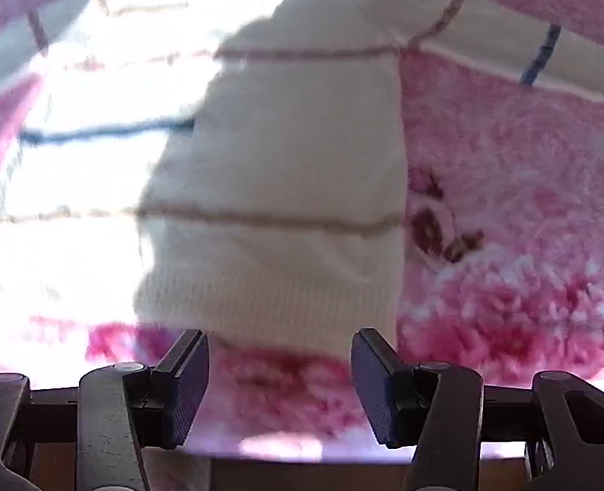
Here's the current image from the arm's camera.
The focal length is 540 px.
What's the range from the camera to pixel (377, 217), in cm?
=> It's about 48 centimeters away.
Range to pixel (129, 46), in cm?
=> It's about 60 centimeters away.
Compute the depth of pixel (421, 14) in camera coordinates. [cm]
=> I'd estimate 60 centimeters.
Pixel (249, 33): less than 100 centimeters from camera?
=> yes
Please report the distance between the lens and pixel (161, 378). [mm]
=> I'd say 94 millimeters.
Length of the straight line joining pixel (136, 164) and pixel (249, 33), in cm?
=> Somewhere around 21 centimeters.
